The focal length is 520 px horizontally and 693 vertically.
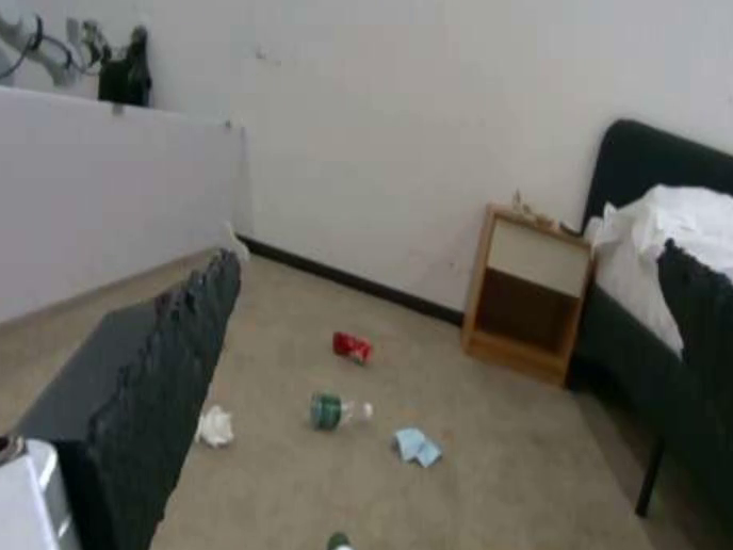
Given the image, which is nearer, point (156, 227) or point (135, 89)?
point (156, 227)

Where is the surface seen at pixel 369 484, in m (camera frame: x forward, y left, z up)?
(1.106, -0.010, -0.336)

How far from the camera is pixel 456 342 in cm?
204.5

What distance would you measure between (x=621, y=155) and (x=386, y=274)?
1.062 m

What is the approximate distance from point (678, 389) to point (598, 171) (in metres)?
1.029

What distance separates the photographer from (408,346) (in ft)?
6.182

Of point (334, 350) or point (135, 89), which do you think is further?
point (135, 89)

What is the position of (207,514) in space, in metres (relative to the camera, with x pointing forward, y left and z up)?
(0.917, 0.271, -0.310)

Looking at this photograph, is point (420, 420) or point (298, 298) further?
point (298, 298)

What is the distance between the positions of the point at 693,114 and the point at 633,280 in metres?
0.880

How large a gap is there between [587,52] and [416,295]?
41.33 inches

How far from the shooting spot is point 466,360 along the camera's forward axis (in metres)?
1.916

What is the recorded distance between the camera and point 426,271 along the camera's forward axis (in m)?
2.258

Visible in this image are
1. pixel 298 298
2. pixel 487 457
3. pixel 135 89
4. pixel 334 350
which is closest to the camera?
pixel 487 457

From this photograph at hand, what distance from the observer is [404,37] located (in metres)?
2.156

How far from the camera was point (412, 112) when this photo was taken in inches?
86.13

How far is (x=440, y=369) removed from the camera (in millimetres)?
1763

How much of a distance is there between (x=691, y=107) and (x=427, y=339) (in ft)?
4.307

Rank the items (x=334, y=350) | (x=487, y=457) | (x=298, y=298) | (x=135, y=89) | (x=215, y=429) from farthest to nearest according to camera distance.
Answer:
(x=135, y=89), (x=298, y=298), (x=334, y=350), (x=487, y=457), (x=215, y=429)

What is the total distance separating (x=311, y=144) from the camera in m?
2.267

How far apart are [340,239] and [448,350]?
639 millimetres

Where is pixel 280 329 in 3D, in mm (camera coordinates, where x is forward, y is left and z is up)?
(1713, 271, -134)

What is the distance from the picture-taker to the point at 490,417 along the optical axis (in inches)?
61.14
